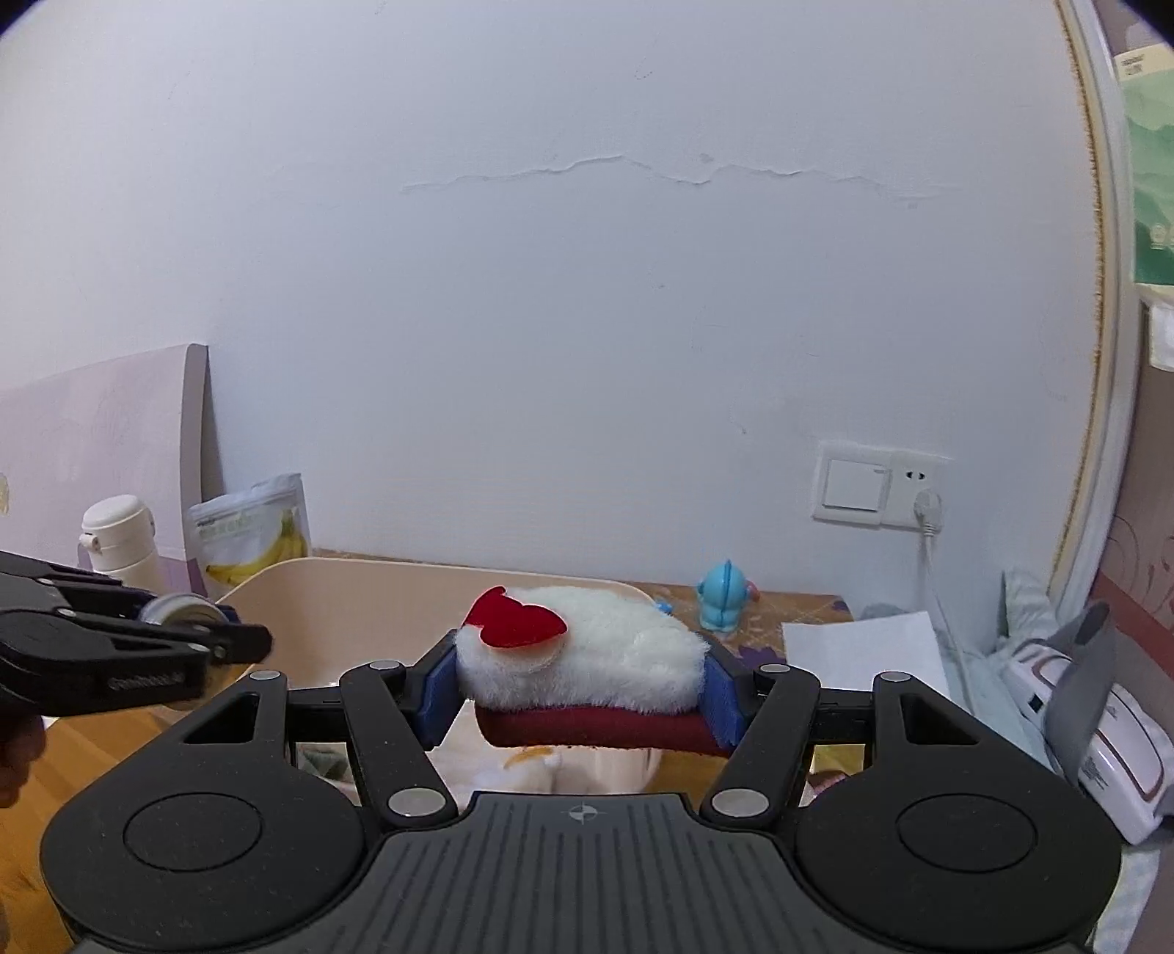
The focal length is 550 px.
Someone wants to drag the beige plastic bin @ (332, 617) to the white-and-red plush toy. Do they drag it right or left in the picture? right
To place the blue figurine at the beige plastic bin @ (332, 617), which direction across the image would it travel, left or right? left
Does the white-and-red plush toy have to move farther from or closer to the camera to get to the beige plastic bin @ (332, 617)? farther
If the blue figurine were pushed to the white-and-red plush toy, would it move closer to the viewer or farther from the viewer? closer
